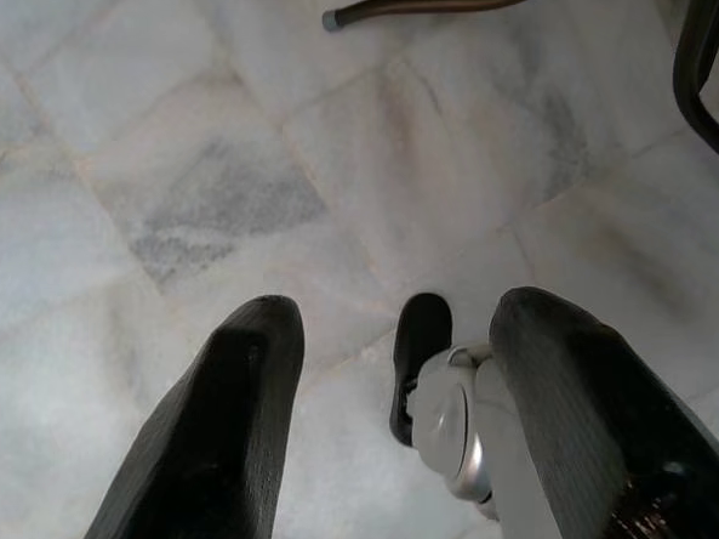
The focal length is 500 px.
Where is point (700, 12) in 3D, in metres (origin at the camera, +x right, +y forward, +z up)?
(0.291, 0.419, 0.219)

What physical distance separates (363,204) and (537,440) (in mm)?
594

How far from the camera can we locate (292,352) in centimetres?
9.0

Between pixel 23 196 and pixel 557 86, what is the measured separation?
741 millimetres

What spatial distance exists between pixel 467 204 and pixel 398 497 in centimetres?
39.7

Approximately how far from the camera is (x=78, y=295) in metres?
0.655

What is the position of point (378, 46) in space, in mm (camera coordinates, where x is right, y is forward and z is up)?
(27, 681, 306)

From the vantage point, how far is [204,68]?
26.67 inches

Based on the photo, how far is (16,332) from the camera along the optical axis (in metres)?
0.652

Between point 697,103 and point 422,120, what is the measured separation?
1.036 ft

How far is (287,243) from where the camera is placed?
659mm

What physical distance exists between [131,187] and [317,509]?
492 millimetres

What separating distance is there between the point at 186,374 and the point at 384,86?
2.179 feet

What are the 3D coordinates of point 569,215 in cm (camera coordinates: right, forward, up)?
(28.5, 66.6, 7.3)

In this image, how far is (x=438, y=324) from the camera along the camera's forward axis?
24.62 inches

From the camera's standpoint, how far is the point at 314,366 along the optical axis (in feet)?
2.123

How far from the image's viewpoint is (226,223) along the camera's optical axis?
0.661 meters

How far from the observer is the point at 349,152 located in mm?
669
